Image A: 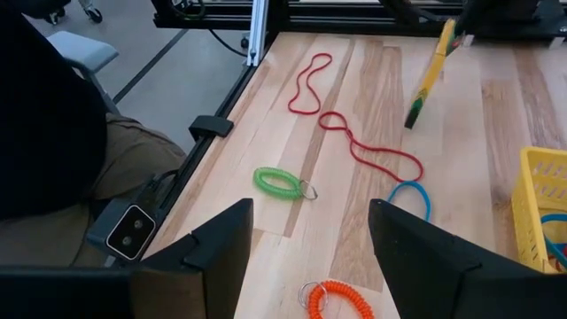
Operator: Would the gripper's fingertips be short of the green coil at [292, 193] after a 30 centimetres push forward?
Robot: no
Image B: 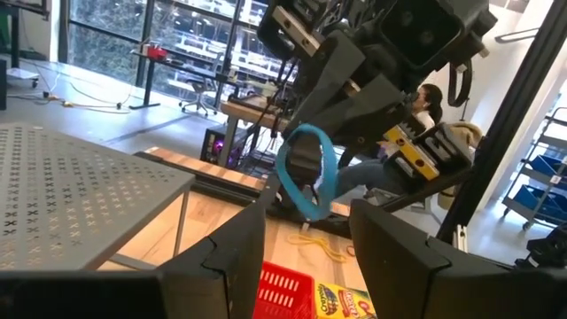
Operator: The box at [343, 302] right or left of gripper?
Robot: right
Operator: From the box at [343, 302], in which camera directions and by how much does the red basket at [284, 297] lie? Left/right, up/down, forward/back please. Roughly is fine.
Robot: 9 centimetres left, then 2 centimetres up, then 3 centimetres back
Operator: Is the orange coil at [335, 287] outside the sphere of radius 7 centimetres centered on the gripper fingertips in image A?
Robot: yes
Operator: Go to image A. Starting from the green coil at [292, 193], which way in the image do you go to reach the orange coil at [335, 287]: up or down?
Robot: down
